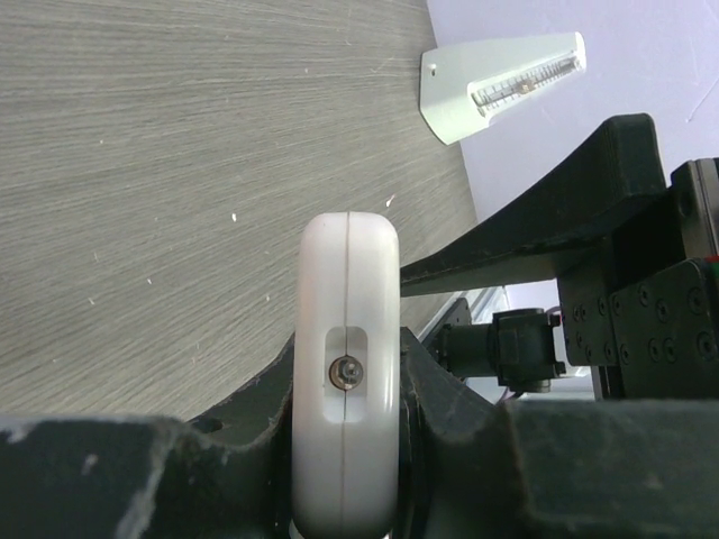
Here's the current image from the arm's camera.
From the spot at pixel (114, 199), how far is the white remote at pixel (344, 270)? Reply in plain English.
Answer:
The Euclidean distance from the spot at pixel (114, 199) to the white remote at pixel (344, 270) measures 22.4cm.
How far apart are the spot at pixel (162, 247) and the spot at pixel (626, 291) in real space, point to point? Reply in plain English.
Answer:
The spot at pixel (162, 247) and the spot at pixel (626, 291) sit about 24.1cm from each other.
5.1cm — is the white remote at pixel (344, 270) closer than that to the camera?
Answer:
No
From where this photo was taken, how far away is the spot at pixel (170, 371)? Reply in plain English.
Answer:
The camera sees the spot at pixel (170, 371) at a depth of 27.7cm.
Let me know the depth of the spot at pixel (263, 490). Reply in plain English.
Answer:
From the lens, the spot at pixel (263, 490) is about 6.5cm away.
